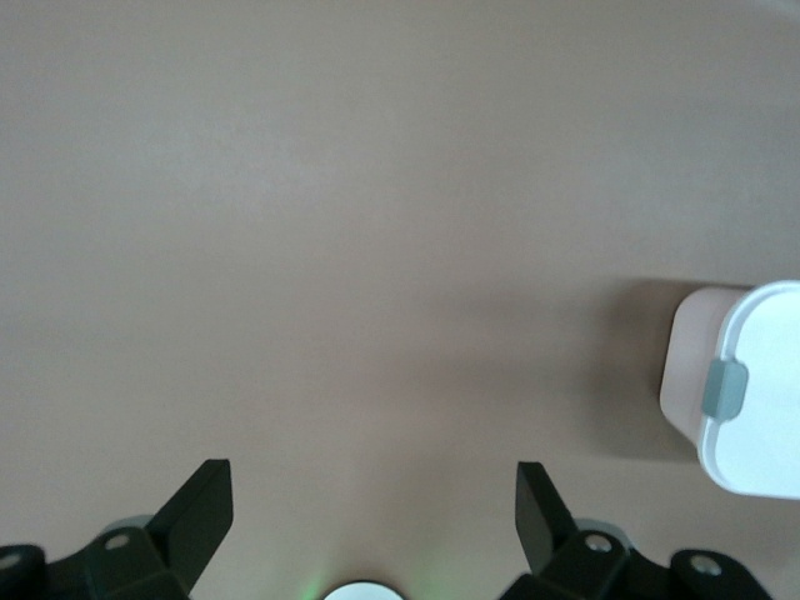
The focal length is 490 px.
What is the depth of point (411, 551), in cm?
69.9
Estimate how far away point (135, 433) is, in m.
0.659
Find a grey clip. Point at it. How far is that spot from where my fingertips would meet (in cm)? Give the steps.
Where the fingertips would meet: at (373, 488), depth ≈ 16.4 cm
Grey clip: at (725, 388), depth ≈ 50.1 cm
Ahead = object depth - fingertip depth = 50.1 - 16.4 = 33.7 cm
Right of the fingertips ≈ 34.6 cm
Down from the fingertips ≈ 2.4 cm
Distance = sqrt(ahead^2 + right^2 + down^2) = sqrt(33.7^2 + 34.6^2 + 2.4^2) = 48.4 cm
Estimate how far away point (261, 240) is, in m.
0.622
